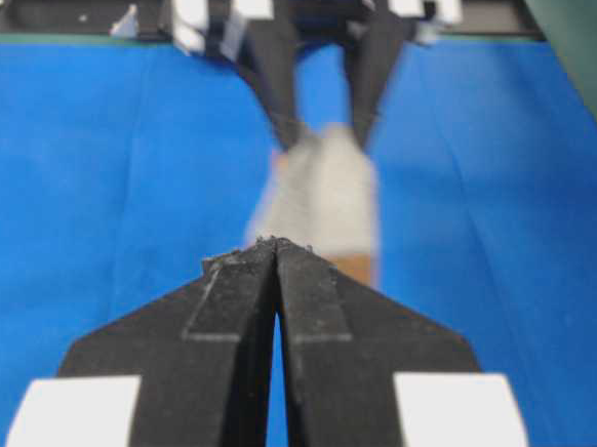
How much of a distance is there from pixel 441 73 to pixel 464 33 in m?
0.106

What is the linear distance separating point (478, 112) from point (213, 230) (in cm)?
31.1

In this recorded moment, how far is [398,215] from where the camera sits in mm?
552

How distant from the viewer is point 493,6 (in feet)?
2.841

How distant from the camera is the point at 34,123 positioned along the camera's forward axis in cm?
62.7

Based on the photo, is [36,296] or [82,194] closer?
[36,296]

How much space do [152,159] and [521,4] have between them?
553mm

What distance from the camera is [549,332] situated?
46.7 centimetres

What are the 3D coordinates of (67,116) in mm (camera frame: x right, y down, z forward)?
(-222, -103, 638)

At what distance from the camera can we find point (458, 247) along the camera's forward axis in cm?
52.8

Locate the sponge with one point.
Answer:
(321, 205)

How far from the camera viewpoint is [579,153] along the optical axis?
63.0cm

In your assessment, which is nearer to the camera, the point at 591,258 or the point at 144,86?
the point at 591,258

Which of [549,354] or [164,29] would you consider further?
[164,29]

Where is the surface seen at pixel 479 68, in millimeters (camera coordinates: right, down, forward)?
(200, -171, 741)

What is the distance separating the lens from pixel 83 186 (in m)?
0.562

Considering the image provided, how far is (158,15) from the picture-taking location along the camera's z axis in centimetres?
79.9

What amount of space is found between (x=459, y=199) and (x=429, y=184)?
3.0 centimetres
